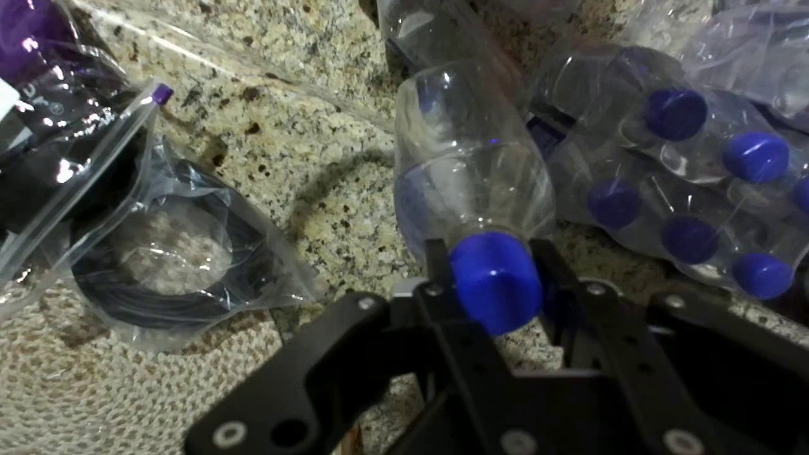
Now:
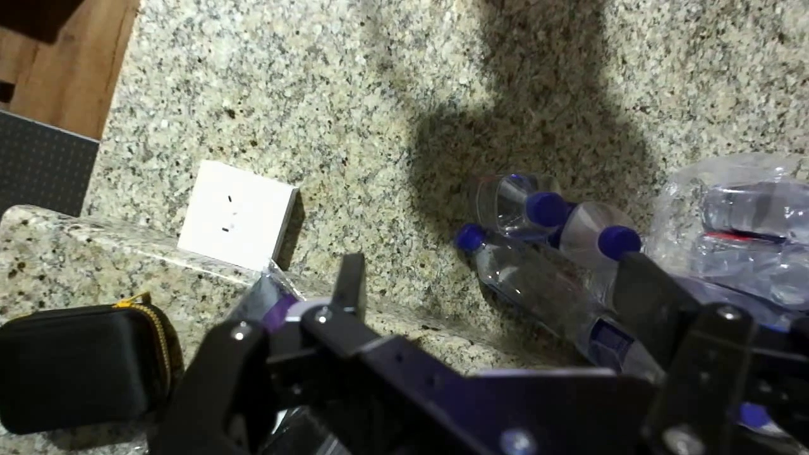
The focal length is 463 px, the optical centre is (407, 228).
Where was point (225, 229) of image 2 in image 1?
out of view
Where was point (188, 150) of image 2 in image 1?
out of view
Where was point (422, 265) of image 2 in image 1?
[306, 9]
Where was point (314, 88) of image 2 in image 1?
out of view
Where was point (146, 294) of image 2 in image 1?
out of view
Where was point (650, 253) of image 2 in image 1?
[629, 43]
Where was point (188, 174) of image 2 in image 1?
out of view
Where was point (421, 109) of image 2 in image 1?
out of view
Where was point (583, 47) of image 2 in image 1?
out of view
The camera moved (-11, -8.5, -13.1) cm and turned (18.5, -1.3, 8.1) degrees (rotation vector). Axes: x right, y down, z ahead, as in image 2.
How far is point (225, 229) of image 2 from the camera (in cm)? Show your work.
In image 1: out of view, so can't triangulate
Depth by eye ≈ 50.5 cm
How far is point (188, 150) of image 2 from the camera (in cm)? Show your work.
In image 1: out of view, so can't triangulate
Depth by eye ≈ 53.4 cm
